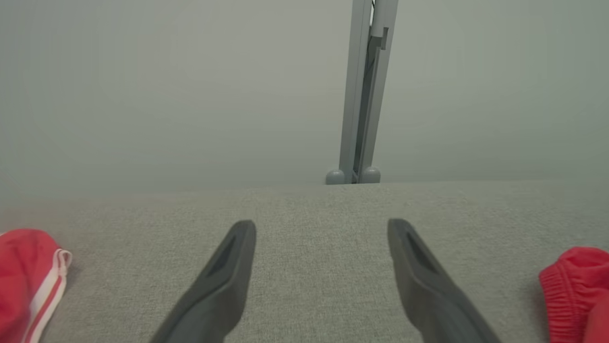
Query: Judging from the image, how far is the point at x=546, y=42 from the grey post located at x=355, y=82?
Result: 35.9 centimeters
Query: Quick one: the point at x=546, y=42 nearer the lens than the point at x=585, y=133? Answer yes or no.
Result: Yes
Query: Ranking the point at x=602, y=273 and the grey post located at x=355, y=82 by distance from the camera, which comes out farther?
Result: The grey post located at x=355, y=82
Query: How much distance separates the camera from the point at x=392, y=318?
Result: 20.7 centimeters
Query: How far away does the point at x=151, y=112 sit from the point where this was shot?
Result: 61.1 centimeters
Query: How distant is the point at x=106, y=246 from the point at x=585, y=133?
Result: 88.9 centimeters
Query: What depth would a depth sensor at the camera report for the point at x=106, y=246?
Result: 28.4 centimeters
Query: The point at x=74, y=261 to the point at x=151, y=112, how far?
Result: 39.7 centimeters
